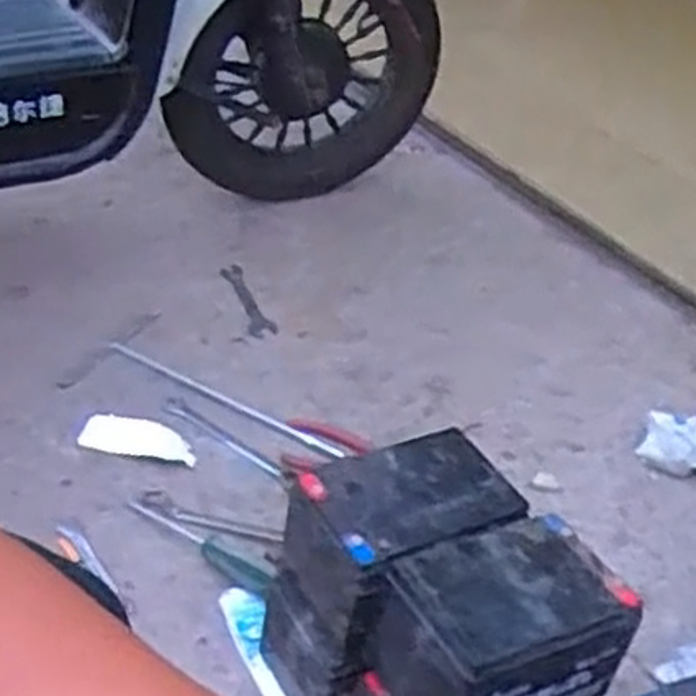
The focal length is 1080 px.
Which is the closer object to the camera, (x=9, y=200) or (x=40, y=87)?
(x=40, y=87)

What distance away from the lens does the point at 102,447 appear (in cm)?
106.7

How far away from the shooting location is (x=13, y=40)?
1074mm

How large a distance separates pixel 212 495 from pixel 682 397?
1.796 feet

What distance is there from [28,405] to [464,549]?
1.739 ft

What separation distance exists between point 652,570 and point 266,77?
2.401 feet

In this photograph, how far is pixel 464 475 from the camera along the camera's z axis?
825 mm

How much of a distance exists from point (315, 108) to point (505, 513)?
2.524 feet

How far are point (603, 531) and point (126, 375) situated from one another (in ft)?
1.663

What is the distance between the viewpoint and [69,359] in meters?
1.166

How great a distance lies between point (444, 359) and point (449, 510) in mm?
479

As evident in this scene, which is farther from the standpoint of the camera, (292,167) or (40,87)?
(292,167)

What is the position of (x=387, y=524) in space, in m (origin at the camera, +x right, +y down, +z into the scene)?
(0.027, 0.124, 0.772)

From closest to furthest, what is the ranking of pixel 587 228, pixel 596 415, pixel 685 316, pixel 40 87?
pixel 40 87 < pixel 596 415 < pixel 685 316 < pixel 587 228

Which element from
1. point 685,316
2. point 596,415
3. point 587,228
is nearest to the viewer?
point 596,415

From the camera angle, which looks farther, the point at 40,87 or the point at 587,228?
the point at 587,228

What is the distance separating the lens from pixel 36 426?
3.524ft

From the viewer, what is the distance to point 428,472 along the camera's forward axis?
32.26 inches

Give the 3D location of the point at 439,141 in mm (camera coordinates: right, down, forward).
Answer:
(136, -309, 1624)

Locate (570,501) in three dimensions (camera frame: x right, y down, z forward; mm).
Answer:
(223, 155, 1124)

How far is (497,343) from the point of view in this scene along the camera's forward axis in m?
1.296

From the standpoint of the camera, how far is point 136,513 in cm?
101.7

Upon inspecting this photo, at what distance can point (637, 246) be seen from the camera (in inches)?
57.96
